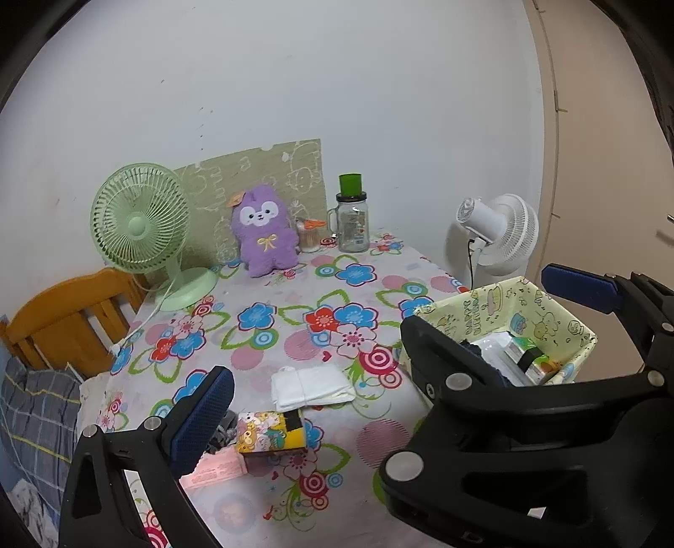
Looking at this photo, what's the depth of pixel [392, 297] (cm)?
45.9 cm
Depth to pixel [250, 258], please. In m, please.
0.553 m
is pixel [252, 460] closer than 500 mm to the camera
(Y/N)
Y
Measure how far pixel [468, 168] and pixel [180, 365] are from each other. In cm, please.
99.5 cm
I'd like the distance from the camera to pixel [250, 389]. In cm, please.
31.4 cm
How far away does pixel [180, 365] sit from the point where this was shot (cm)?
35.2 cm
